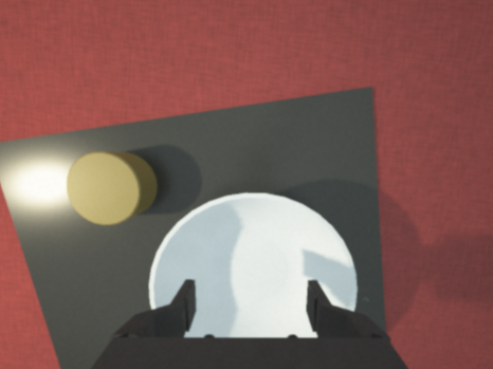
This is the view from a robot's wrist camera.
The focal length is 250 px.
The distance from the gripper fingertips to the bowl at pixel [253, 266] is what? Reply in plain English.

0.065 m, roughly.

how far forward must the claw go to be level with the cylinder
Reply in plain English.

0.038 m ahead.

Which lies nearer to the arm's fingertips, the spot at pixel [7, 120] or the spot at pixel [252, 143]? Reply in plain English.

It's the spot at pixel [252, 143].

